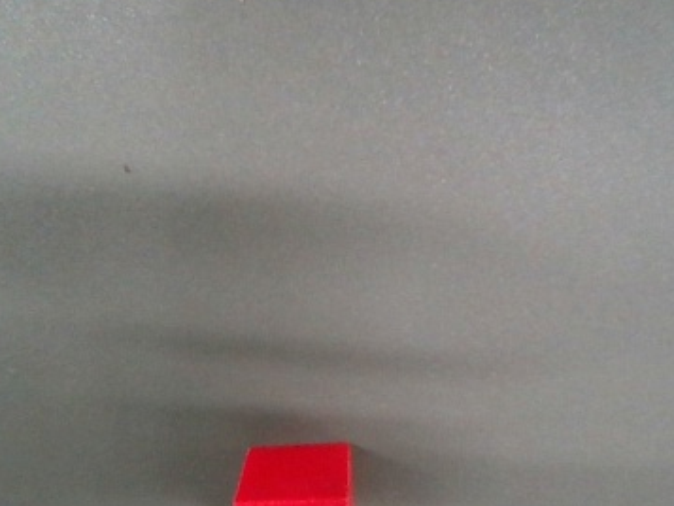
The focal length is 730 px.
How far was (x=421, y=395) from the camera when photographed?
0.24 metres

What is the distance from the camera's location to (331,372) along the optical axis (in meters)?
0.24

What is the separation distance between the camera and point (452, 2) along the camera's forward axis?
0.22 m

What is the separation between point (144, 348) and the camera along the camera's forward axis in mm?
243

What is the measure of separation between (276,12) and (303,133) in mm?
36

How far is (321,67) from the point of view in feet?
0.73

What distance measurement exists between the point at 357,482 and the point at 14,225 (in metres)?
0.14

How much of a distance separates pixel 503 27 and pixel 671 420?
143mm

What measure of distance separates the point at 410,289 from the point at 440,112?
0.06m

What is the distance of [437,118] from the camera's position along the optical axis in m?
0.23

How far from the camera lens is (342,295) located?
23.8 centimetres

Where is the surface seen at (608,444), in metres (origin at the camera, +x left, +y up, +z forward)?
(-0.095, -0.067, 0.248)

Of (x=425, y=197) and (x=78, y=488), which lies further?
(x=78, y=488)

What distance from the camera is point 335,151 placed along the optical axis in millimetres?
229

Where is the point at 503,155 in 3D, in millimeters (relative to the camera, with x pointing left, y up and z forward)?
(-51, 30, 228)

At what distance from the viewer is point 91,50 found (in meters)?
0.22

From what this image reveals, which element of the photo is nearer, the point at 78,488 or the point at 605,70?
the point at 605,70

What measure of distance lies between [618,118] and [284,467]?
15.2 cm

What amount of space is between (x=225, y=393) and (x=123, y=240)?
6.1 cm

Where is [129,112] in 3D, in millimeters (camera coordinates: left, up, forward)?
(63, 43, 228)
